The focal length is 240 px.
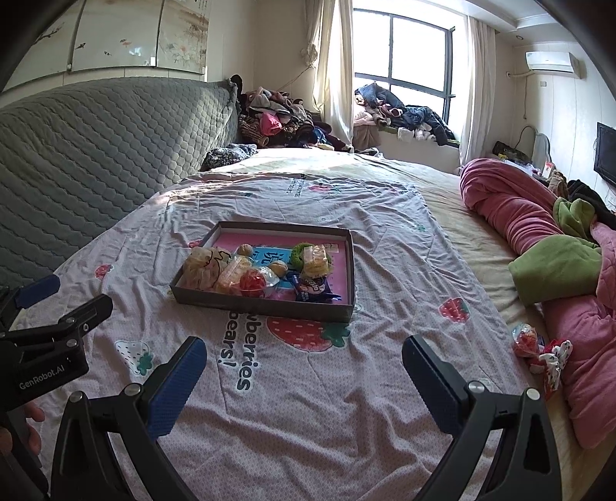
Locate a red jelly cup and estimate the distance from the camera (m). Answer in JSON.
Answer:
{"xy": [252, 283], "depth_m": 0.340}

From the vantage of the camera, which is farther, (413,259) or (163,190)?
(163,190)

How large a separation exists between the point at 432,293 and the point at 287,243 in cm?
31.5

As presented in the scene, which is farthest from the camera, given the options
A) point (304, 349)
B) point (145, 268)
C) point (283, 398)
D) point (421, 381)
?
point (145, 268)

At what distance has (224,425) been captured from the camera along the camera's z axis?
0.671 feet

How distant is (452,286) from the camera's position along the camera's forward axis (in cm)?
40.4

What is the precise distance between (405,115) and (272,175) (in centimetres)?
239.4

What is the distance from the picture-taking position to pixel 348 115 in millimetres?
2123

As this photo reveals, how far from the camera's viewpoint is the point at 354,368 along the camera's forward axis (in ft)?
0.924

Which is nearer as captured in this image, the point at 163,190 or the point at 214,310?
the point at 214,310

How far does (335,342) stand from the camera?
1.047ft

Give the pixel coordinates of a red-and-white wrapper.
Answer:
[554,358]

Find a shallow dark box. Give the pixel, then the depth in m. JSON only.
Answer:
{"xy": [246, 303], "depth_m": 0.350}

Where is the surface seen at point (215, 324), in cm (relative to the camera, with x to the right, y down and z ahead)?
(-14.0, 8.4, 34.0)

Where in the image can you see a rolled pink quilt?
(519, 216)

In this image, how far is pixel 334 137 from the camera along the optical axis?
2.043 metres

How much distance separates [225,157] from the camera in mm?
1173

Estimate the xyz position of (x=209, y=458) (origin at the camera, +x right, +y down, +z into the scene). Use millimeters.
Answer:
(-99, 192, 169)

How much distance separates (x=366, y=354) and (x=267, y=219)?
0.403 metres

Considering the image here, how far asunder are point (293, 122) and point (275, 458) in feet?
6.831

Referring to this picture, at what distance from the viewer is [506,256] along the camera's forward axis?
1.715 feet
